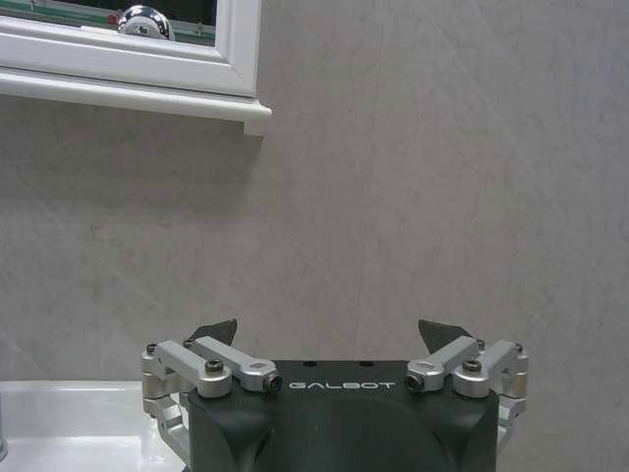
Find the depth of the surface at (236, 236). Reply in plain English.
=> Approximately 53.8 centimetres.
Estimate the camera's range to the washbasin @ (68, 423). Reply in plain English.
=> Roughly 49.4 centimetres.
camera to the surface at (387, 293) distance pls
Reply in plain English.
=> Looks like 57.9 centimetres.
